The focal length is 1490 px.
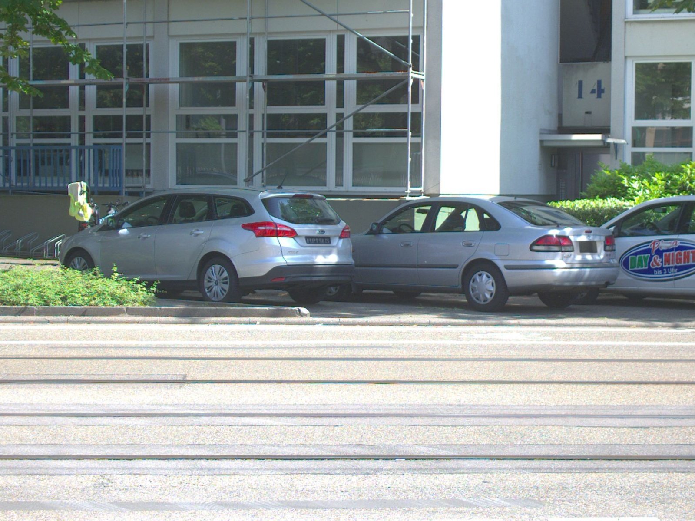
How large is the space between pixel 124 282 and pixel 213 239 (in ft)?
4.46

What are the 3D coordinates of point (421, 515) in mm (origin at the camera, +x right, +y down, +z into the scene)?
(355, 1209, 7111)

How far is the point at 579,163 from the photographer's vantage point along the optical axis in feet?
109

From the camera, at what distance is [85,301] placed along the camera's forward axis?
16.8 meters

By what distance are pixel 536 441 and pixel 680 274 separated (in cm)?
1055

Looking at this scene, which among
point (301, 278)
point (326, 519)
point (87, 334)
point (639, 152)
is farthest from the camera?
point (639, 152)

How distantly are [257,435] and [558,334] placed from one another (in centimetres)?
722

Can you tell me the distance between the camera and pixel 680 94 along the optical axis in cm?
3473

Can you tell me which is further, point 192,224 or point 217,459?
point 192,224

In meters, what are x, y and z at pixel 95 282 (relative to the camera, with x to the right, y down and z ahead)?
(-2.94, 0.25, 17.29)

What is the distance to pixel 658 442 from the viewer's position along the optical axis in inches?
354

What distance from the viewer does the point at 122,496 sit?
23.9 feet

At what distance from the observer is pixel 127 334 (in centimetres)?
1510

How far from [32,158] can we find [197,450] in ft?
84.2

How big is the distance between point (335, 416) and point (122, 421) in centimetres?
138

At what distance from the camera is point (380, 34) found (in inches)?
1051

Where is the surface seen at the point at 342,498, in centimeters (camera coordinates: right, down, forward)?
(-2, 117, 736)

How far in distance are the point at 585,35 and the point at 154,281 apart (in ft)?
71.5

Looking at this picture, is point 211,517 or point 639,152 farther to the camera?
point 639,152

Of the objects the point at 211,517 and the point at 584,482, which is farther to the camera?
the point at 584,482

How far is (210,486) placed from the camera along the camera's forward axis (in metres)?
7.60

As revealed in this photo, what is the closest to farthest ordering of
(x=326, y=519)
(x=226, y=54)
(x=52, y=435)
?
(x=326, y=519)
(x=52, y=435)
(x=226, y=54)

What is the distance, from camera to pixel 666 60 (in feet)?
104
